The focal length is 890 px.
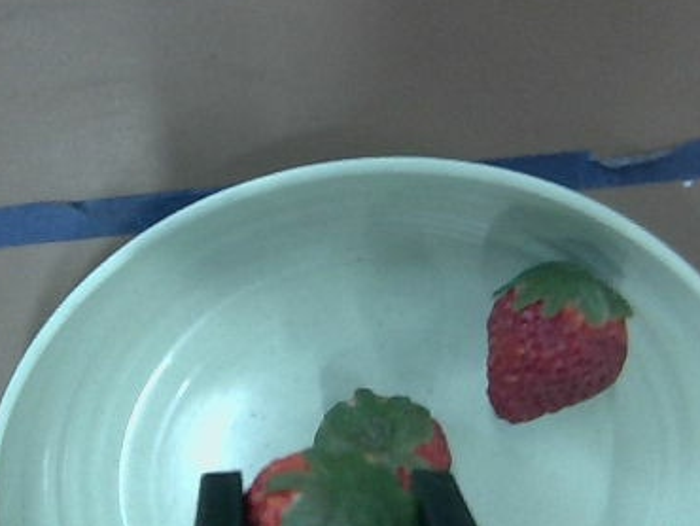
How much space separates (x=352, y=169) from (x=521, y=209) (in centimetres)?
4.0

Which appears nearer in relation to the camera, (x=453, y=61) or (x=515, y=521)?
(x=453, y=61)

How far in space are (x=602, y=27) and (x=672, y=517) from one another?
127mm

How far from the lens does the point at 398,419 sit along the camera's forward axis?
20.6 centimetres

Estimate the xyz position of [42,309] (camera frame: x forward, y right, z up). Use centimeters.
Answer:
(21.6, -7.7, -1.2)

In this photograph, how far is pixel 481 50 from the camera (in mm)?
206

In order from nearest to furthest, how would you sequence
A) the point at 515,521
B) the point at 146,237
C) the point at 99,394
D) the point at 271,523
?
the point at 271,523 < the point at 146,237 < the point at 99,394 < the point at 515,521

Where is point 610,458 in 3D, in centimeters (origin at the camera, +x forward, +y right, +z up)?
(23.7, 6.8, -5.1)

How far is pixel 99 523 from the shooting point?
0.741ft

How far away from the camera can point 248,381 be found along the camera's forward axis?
221 mm

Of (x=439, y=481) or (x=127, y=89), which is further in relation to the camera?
(x=127, y=89)

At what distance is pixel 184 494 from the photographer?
22.9 cm

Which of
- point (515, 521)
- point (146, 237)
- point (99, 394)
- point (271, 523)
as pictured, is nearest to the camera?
point (271, 523)

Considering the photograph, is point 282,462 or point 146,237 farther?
point 146,237

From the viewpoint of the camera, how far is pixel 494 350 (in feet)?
0.684

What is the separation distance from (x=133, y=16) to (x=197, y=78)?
0.064 ft

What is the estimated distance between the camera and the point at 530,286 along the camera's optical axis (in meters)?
0.204

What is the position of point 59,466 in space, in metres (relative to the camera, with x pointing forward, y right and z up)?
(0.215, -0.073, -0.051)

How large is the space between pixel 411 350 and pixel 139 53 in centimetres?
9.7

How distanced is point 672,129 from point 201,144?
0.362 ft

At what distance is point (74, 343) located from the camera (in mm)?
199

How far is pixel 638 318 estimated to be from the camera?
21.6 cm

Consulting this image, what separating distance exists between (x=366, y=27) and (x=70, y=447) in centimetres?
12.3
